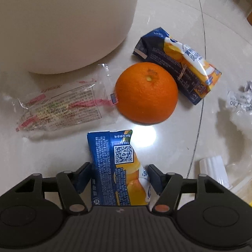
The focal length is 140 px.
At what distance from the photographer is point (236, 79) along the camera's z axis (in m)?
0.209

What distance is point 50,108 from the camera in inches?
5.56

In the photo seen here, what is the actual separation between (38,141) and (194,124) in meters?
0.221

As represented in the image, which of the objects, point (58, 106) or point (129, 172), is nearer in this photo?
point (129, 172)

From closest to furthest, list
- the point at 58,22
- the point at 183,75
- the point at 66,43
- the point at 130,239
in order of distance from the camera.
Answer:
the point at 130,239 < the point at 58,22 < the point at 66,43 < the point at 183,75

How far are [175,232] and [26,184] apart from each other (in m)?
0.085

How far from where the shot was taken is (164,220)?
0.046m

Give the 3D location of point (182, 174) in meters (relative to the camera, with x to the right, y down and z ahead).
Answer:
(0.075, 0.063, 0.170)

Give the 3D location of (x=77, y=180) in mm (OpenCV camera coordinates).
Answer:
(-34, 38, 91)

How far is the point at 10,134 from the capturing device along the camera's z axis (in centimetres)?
17.1

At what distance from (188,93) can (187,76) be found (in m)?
0.024

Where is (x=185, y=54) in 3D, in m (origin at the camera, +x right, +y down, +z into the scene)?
(0.070, -0.084, 0.141)

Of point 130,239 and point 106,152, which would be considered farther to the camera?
point 106,152

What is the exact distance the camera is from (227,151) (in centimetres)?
17.8

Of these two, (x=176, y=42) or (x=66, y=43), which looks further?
(x=176, y=42)

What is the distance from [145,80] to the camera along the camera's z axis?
147 millimetres

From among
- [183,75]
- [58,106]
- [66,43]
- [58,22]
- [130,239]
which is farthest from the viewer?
[183,75]

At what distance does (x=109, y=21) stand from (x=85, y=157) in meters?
0.162

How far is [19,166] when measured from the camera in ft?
0.530

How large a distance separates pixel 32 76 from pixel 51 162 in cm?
14.9

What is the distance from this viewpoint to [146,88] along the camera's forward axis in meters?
0.145

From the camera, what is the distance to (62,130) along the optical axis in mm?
175

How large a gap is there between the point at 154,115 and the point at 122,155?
0.205 ft
